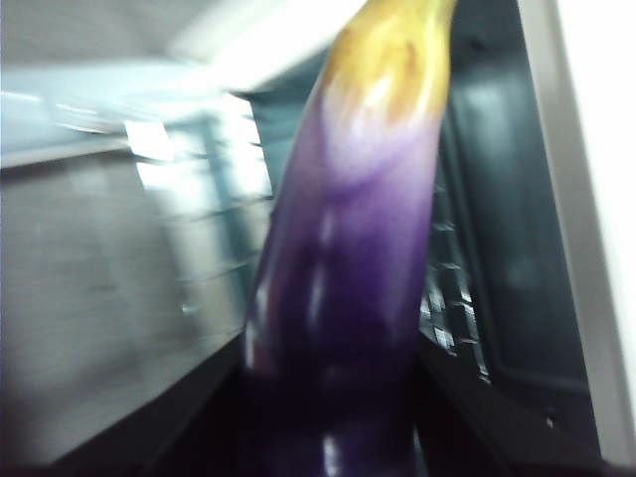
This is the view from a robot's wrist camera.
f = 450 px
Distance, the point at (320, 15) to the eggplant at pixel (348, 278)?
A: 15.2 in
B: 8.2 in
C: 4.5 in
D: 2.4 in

C: 4.5 in

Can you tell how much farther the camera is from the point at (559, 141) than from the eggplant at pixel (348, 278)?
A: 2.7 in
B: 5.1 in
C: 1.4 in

C: 1.4 in

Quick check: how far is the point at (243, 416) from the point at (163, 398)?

0.7 in

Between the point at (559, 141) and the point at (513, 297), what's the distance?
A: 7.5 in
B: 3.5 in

A: 7.5 in

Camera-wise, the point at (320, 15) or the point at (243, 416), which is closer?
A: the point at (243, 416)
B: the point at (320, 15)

A: the point at (243, 416)

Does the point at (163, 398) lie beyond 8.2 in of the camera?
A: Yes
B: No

B: No

